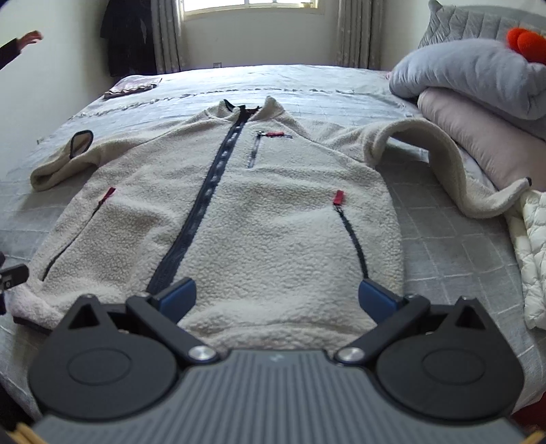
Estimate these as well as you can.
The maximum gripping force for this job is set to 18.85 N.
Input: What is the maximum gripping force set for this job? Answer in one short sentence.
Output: The maximum gripping force is 18.85 N.
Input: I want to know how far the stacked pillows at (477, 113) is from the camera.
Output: 46.2 cm
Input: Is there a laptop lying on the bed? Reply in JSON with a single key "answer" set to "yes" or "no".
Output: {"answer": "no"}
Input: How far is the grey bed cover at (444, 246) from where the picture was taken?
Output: 30.4 cm
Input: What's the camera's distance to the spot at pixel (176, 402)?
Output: 3.8 cm
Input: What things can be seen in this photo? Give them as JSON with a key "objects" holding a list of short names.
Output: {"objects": ["fleece jacket", "bed", "grey bed cover", "pillows", "curtains", "window", "black gripper"]}
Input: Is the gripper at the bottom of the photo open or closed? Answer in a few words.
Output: It is open.
